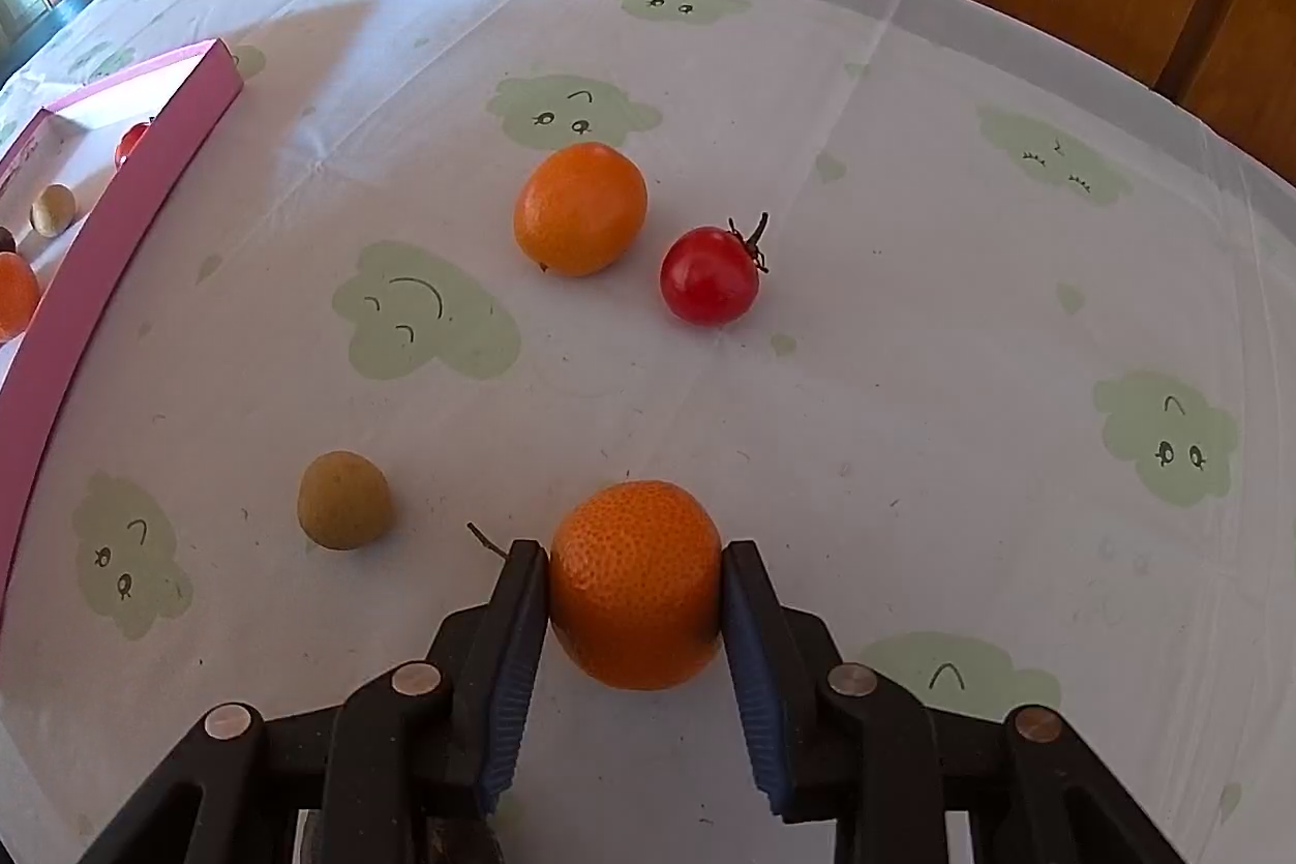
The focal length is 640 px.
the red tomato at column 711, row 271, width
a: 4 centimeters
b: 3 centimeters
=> b
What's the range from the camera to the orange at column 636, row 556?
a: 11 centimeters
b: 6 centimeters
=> a
